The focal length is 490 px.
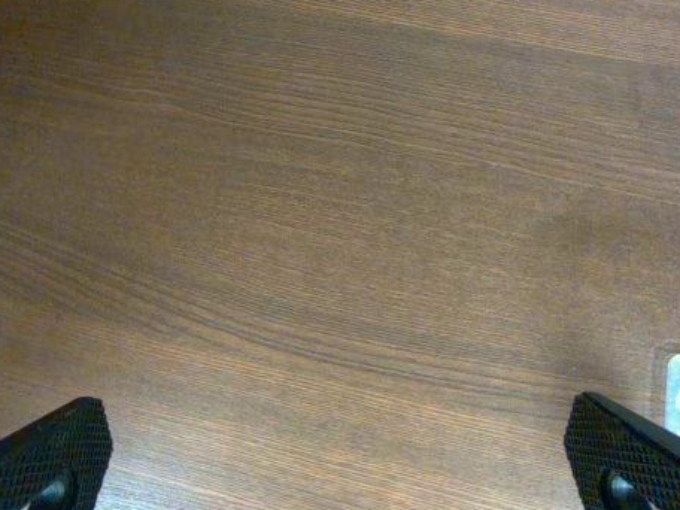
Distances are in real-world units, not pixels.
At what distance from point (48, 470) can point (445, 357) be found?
0.295 meters

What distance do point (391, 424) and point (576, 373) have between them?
5.23 inches

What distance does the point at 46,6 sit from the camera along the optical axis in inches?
16.44

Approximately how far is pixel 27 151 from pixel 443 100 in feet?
1.119

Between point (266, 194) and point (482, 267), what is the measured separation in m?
0.171

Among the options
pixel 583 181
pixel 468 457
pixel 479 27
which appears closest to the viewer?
pixel 468 457

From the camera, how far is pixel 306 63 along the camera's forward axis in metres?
0.387

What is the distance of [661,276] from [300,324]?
25.9 centimetres

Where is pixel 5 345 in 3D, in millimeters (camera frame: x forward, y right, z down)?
(373, -260, 70)

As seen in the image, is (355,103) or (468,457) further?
(355,103)

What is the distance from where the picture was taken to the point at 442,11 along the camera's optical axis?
15.12 inches

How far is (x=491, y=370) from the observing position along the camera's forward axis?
339 millimetres

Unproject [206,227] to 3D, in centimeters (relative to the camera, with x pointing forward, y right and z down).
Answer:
(37.3, -10.3, -2.1)

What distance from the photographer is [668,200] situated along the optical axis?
34.6 centimetres

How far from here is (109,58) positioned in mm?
404

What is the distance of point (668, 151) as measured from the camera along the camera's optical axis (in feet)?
1.153

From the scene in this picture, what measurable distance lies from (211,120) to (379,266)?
179 mm

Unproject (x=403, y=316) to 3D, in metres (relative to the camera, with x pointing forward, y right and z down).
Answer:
(0.350, 0.046, 0.045)

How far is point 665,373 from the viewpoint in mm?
329

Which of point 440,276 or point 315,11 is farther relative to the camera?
point 315,11

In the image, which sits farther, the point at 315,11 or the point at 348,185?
the point at 315,11

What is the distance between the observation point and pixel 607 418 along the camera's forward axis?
0.083 m

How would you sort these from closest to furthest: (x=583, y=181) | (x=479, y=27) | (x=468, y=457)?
(x=468, y=457) < (x=583, y=181) < (x=479, y=27)
